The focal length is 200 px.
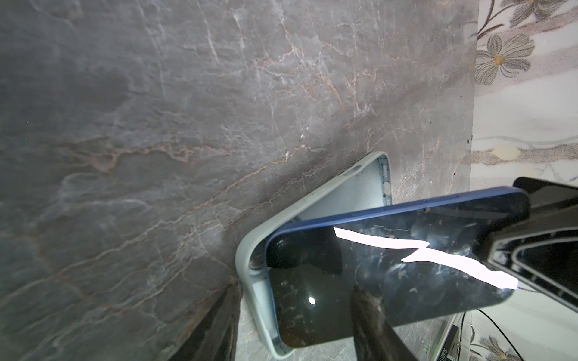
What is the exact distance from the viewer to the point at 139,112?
7.2cm

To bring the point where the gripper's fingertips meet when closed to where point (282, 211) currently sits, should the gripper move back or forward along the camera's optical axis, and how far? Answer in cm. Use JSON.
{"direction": "forward", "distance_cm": 2.3}

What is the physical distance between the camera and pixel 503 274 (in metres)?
0.12

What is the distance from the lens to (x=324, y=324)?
106mm

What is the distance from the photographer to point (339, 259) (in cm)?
10.1

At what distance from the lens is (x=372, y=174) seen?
17.7cm

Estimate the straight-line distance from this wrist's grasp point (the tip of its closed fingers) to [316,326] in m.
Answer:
0.03

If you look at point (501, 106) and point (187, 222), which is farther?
point (501, 106)

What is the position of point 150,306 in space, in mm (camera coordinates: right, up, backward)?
(-57, -47, -78)

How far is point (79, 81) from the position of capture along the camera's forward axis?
6.2cm

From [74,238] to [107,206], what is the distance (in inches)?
0.46

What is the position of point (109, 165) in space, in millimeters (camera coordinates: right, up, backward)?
(-63, 4, -68)

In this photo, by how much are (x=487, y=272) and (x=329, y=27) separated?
0.570ft

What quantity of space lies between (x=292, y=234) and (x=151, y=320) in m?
0.06

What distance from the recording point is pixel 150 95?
74 mm

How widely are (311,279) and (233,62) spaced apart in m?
0.10

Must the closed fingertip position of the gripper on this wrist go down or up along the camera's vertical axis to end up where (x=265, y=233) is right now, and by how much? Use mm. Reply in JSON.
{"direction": "up", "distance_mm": 25}

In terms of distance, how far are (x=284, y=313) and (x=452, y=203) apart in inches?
4.04

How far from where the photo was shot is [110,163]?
6.8 centimetres

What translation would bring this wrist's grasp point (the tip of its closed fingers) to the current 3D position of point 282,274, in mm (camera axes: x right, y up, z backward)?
(-6, 7, -4)

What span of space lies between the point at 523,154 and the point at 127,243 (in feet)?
2.33

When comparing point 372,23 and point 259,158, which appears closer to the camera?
point 259,158

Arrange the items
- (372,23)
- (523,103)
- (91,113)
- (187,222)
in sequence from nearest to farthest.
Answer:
(91,113) < (187,222) < (372,23) < (523,103)

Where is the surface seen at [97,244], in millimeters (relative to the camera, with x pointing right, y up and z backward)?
(-67, -21, -67)

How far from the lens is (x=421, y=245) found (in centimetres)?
10.8

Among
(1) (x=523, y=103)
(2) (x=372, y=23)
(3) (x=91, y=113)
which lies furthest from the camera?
(1) (x=523, y=103)
